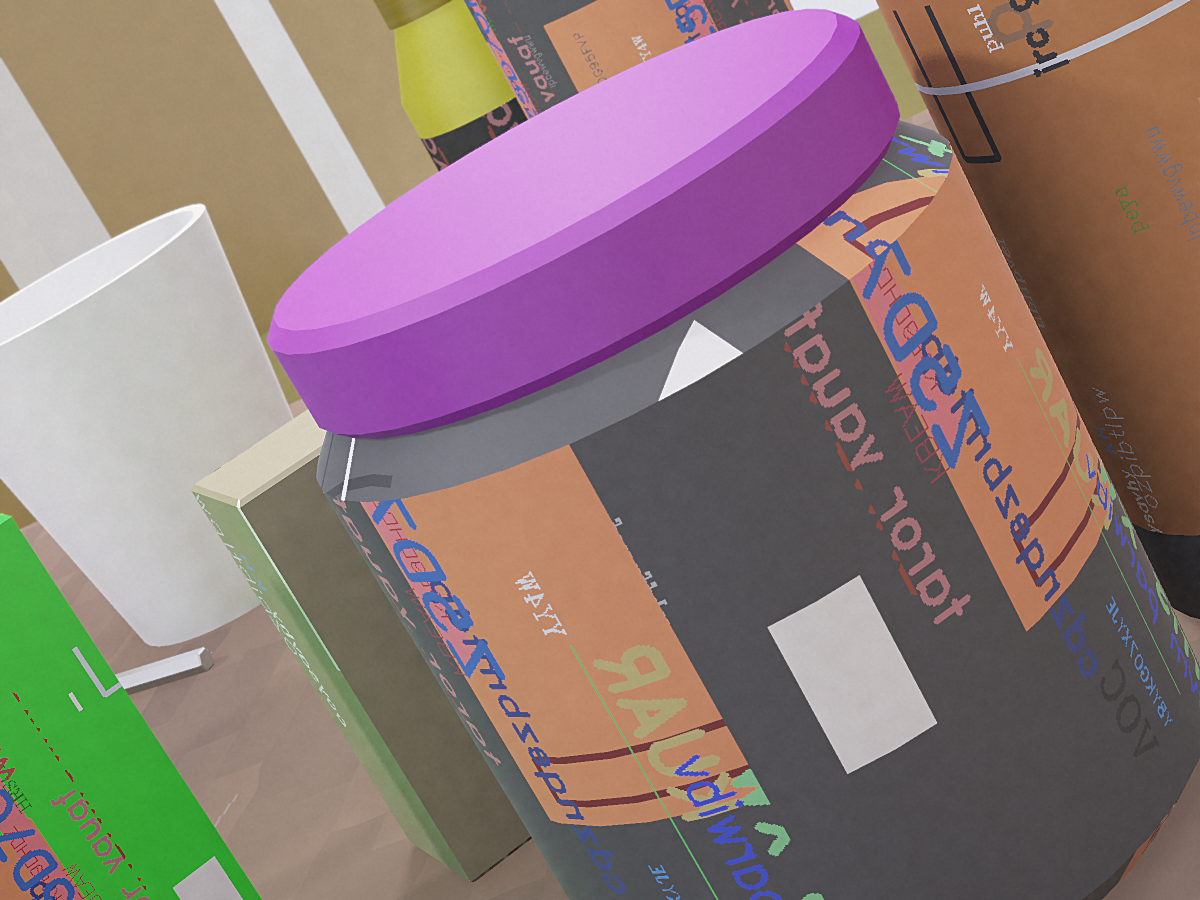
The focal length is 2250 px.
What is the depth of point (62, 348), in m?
0.512
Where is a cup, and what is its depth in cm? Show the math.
Location: (137, 417)
Opposite edges: (16, 494), (278, 384)
Apparent size = sqrt((278 - 16)**2 + (494 - 384)**2) = 284 px
True size ~ 6.8 cm
Depth = focal length * true size / apparent size = 2250 * 6.8 / 284 = 53.9 cm
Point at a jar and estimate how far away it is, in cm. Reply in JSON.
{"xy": [747, 496], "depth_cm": 24.2}
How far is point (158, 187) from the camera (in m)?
4.947
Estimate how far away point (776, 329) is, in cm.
23.9
